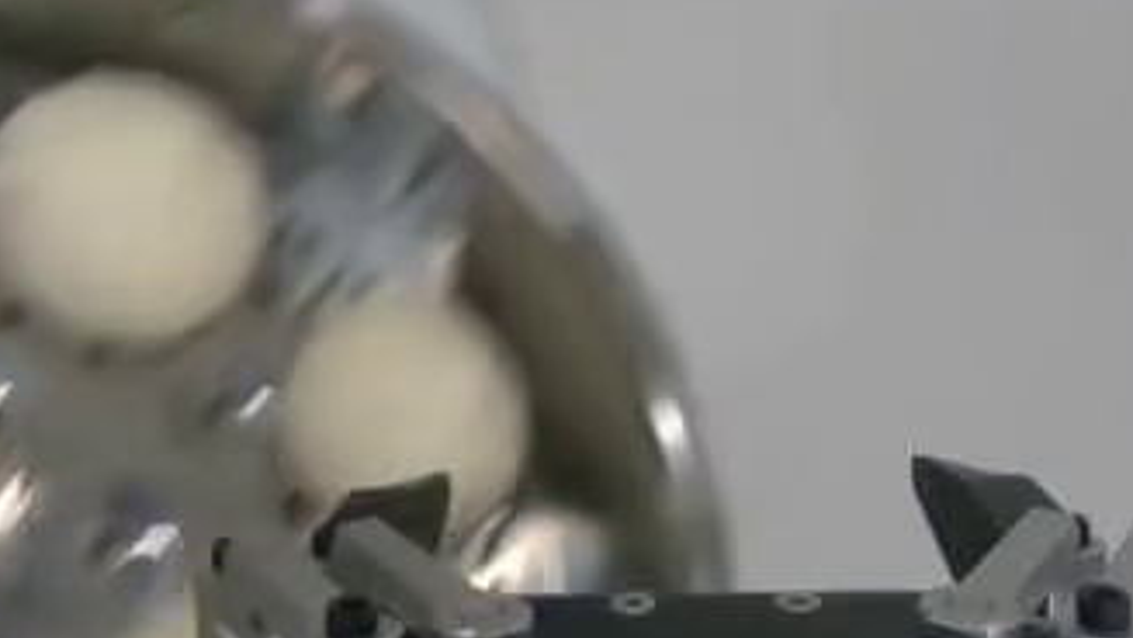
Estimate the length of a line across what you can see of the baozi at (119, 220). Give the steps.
Actual span ≈ 7.8 cm
Edge pixels: (119, 71), (119, 348)
Span in pixels = 348 − 71 = 277 px
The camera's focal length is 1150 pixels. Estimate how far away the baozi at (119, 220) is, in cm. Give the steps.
Distance from the camera = focal length × actual span / span in pixels = 1150 × 7.8 / 277 = 32.4 cm
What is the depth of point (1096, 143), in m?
0.45
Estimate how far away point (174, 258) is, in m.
0.31
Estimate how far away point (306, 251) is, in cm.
36.6
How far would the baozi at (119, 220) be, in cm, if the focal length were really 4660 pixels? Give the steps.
Distance from the camera = focal length × actual span / span in pixels = 4660 × 7.8 / 277 = 131.2 cm
